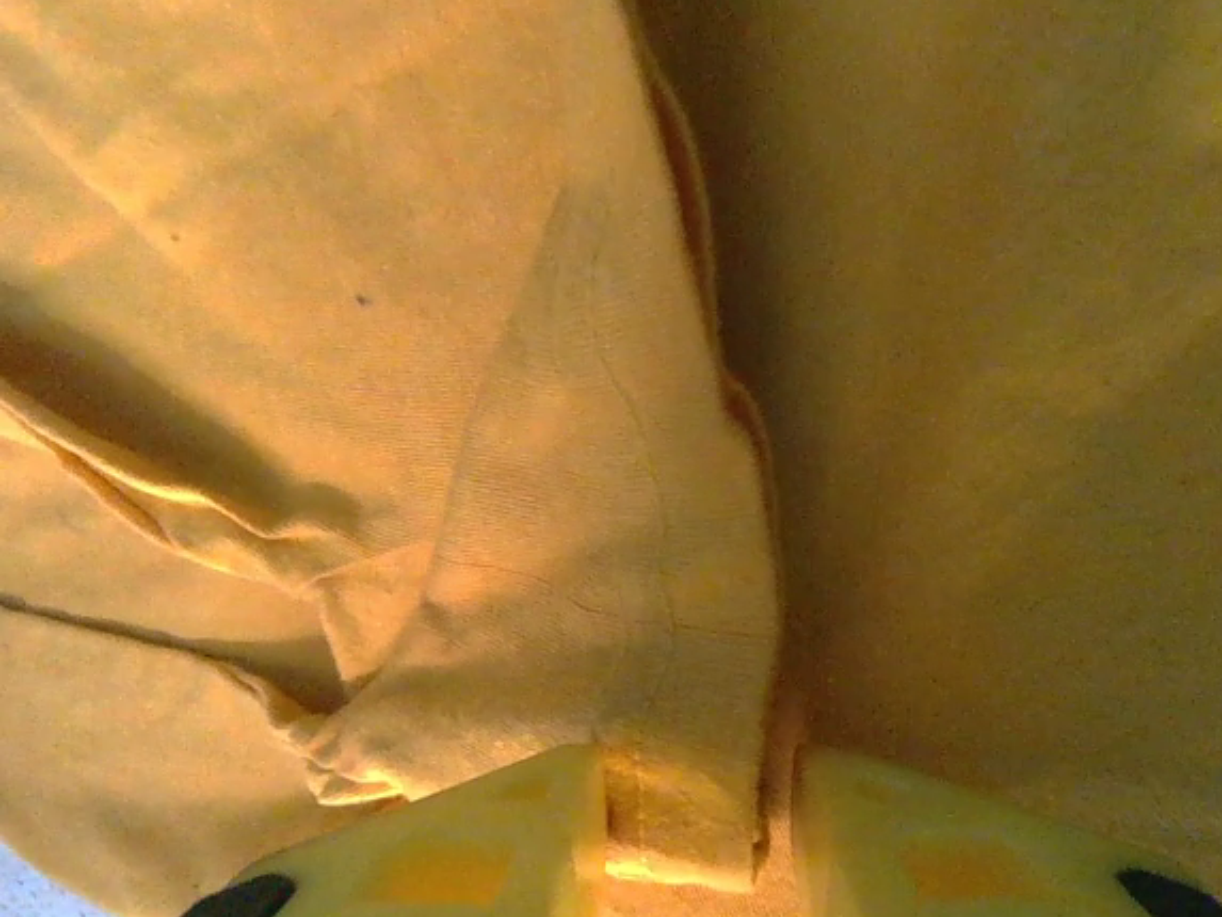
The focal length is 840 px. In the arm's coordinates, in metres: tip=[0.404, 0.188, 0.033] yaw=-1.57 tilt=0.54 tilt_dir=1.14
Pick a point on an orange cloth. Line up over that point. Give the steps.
Orange cloth: pixel (640, 598)
Going straight down, the gripper lands at: (698, 787)
Gap right in the image ~ -0.009 m
Gap up in the image ~ 0.019 m
Image right, in the arm's axes = (cos(yaw), sin(yaw)) = (cos(-1.57), sin(-1.57)) = (0.001, -1.000)
Image up, in the arm's axes = (-sin(yaw), cos(yaw)) = (1.000, 0.001)
Move = gap right * image right + gap up * image up = -0.009 * (0.001, -1.000) + 0.019 * (1.000, 0.001) = (0.019, 0.009) m
Goal = tip + move = (0.404, 0.188) + (0.019, 0.009) = (0.423, 0.197) m
Length of the move = sqrt(0.019**2 + 0.009**2) = 0.021 m
Lined up already (within 0.02 m)? 0.021 >= 0.02, so no
